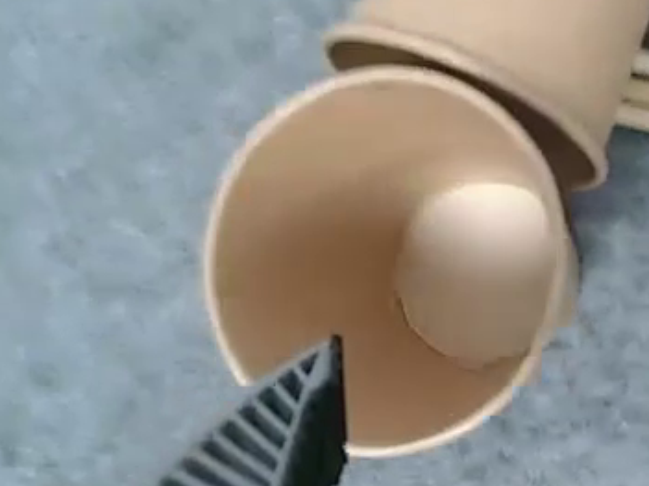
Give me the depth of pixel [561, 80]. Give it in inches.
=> 7 in
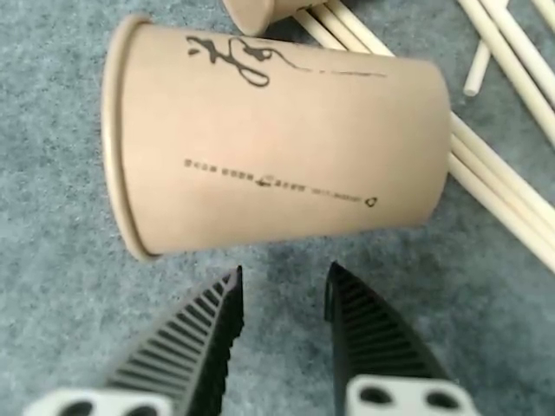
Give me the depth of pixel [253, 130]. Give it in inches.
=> 4 in
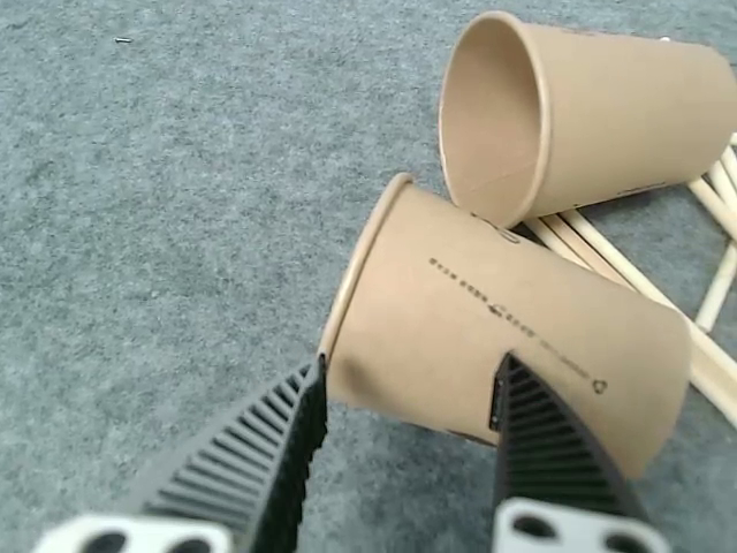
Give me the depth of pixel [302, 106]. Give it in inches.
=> 10 in
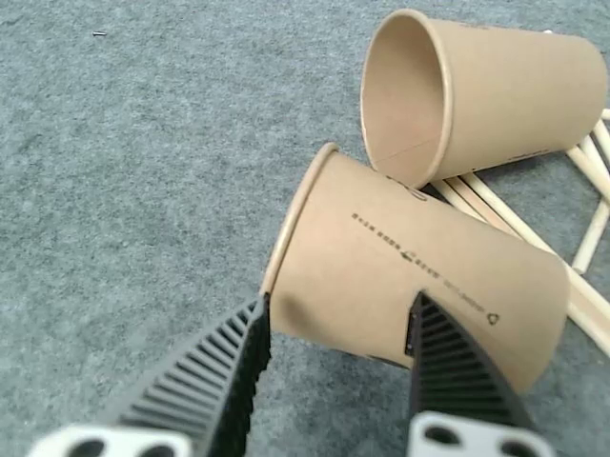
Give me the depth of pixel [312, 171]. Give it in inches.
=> 5 in
